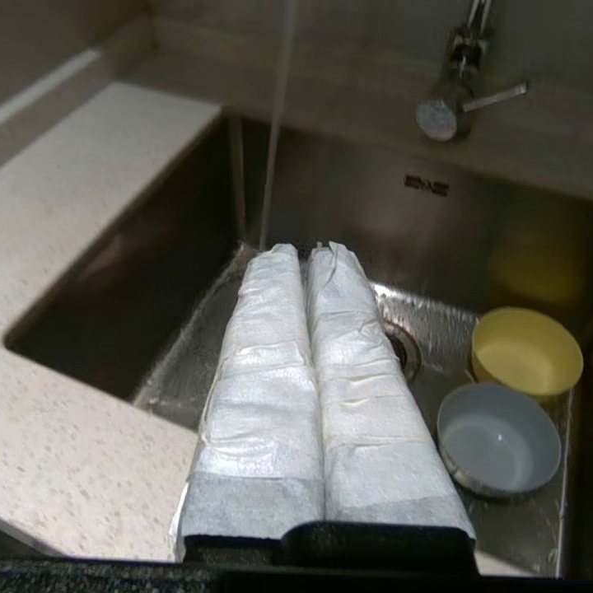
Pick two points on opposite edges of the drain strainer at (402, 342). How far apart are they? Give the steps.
Physical size ≈ 7.3 cm
Endpoints: (393, 322), (416, 373)
Size in the image = sqrt((416 - 393)^2 + (373 - 322)^2) = 56 px
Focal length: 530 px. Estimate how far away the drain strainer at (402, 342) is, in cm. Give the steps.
Depth = focal length * physical size / size in the image = 530 * 7.3 / 56 = 69.1 cm
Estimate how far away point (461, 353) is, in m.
0.67
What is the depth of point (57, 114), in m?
0.62
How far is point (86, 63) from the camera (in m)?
0.64
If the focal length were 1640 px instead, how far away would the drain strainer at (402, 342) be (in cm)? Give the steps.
Depth = focal length * physical size / size in the image = 1640 * 7.3 / 56 = 213.8 cm
